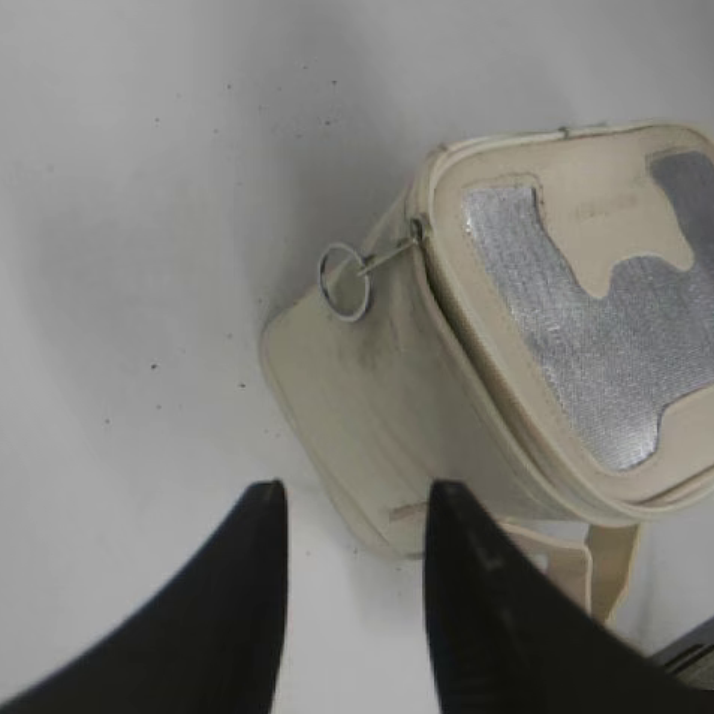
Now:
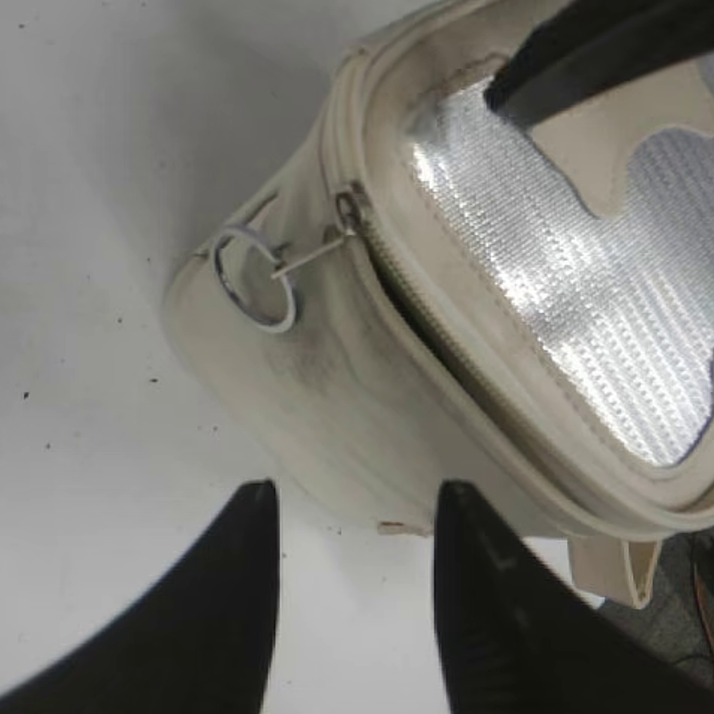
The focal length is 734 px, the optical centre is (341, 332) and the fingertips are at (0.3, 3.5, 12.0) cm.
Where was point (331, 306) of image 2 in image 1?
[392, 297]
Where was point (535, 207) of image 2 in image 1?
[541, 272]
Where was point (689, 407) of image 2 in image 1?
[636, 439]
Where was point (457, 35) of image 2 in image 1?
[505, 155]
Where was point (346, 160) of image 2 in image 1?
[421, 200]
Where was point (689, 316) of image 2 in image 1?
[647, 380]
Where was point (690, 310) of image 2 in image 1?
[648, 376]
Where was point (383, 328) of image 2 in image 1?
[424, 310]
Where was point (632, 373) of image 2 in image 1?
[596, 400]
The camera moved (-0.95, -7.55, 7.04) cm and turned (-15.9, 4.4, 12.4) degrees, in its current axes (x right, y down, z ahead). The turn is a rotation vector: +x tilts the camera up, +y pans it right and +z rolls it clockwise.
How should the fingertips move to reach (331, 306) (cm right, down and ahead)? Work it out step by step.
In image 1: (392, 297)
Lens distortion: small
With the camera's turn undone = (392, 297) rotated by (15.9, -4.4, -12.4) degrees = (305, 82)
Parallax in y = 82 - 306 = -224 px
Pixels from centre = 82 - 332 = -250 px
Depth = (focal length × move down - pixels from centre × move ahead) / parallax = (734 × (-7.55) - (-250) × 7.04) / (-224) = (-5541.7 - (-1760)) / (-224) = -3781.7 / (-224) = 16.9 cm
Right of the camera = (x - centre x) × depth / focal length = (331 - 341) × 16.9 / 734 = -0.2 cm
Down from the camera = (y - centre y) × depth / focal length = (306 - 332) × 16.9 / 734 = -0.6 cm
Offset = (right, down, depth) - fingertips = (-0.2, -0.6, 16.9) - (0.3, 3.5, 12.0) = (-0.5, -4.1, 4.9) cm
Is that point where the fingertips would close? no
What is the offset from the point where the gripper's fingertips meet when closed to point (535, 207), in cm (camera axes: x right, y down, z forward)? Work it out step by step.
In image 1: (541, 272)
Lens distortion: small
With the camera's turn undone = (541, 272) rotated by (15.9, -4.4, -12.4) degrees = (452, 22)
Parallax in y = 22 - 207 = -185 px
Pixels from centre = 22 - 332 = -310 px
Depth = (focal length × move down - pixels from centre × move ahead) / parallax = (734 × (-7.55) - (-310) × 7.04) / (-185) = (-5541.7 - (-2182.4)) / (-185) = -3359.3 / (-185) = 18.2 cm
Right of the camera = (x - centre x) × depth / focal length = (535 - 341) × 18.2 / 734 = 4.8 cm
Down from the camera = (y - centre y) × depth / focal length = (207 - 332) × 18.2 / 734 = -3.1 cm
Offset = (right, down, depth) - fingertips = (4.8, -3.1, 18.2) - (0.3, 3.5, 12.0) = (4.5, -6.6, 6.2) cm
Is that point where the fingertips would close? no
